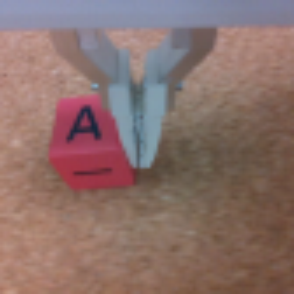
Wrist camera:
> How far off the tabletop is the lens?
17.0 centimetres
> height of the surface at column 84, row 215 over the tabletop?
0.0 centimetres
